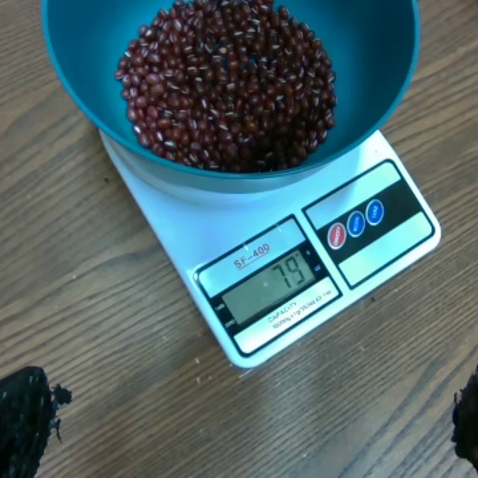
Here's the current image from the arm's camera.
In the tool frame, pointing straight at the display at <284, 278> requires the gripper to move down.
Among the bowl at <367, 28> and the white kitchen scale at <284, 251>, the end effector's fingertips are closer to the white kitchen scale.
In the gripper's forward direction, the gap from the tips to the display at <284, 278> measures 14.2 cm.
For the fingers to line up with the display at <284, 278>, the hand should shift 1.2 cm to the right.
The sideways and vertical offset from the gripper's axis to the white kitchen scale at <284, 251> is 1.2 cm to the right and 4.3 cm down.
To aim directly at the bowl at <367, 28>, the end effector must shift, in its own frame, up.
